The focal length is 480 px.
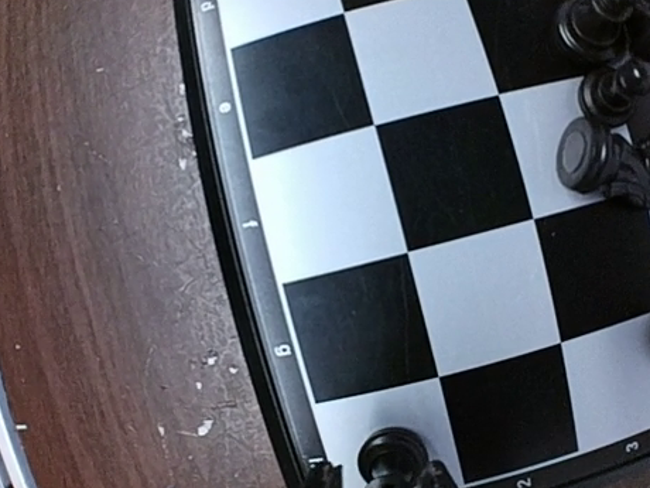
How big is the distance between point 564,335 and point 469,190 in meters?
0.04

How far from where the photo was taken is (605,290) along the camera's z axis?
0.340 feet

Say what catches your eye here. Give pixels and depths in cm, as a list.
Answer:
- brown table [82,244]: 14.6 cm
- upright black pawn [392,453]: 10.3 cm

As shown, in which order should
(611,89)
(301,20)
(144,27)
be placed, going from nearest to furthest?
1. (611,89)
2. (301,20)
3. (144,27)

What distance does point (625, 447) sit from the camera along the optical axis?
0.338 ft

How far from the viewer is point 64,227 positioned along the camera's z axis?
0.485 feet

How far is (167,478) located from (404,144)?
12.9cm

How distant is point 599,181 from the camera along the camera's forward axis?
0.09 m

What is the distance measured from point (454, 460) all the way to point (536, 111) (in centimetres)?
9.0

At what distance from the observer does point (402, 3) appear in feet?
0.36

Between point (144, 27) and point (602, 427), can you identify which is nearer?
point (602, 427)

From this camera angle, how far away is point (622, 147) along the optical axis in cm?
9.1

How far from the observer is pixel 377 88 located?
0.11 metres

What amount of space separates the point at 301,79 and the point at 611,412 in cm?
11.7

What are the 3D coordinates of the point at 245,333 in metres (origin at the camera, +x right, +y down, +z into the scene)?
(-0.021, 0.023, 0.121)

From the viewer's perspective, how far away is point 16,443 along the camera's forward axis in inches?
6.13

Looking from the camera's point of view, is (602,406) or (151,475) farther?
(151,475)

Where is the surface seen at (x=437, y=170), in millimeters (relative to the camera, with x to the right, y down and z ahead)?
(26, -17, 110)
